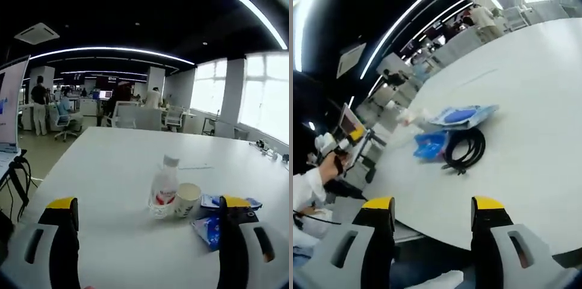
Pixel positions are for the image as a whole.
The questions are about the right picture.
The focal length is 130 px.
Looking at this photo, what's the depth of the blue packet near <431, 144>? Its depth is about 367 millimeters.
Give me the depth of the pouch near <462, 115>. 314 millimeters.
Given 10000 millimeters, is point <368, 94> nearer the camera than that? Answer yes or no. yes
